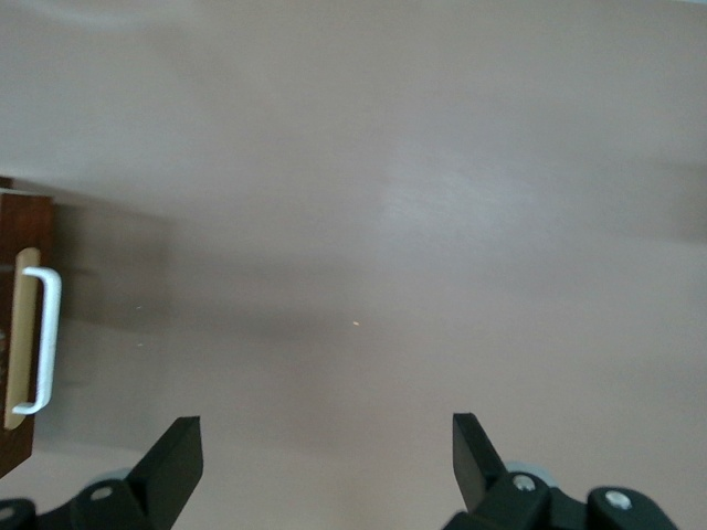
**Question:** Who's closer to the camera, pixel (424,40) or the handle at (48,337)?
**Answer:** The handle at (48,337)

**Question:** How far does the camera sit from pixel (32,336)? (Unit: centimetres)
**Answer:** About 47.7 centimetres

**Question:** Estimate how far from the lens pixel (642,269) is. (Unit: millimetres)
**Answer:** About 575 millimetres

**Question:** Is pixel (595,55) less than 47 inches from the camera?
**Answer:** Yes

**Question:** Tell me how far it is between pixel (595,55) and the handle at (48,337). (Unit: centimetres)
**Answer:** About 74.6 centimetres

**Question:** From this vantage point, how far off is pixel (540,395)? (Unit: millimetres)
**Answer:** About 601 millimetres

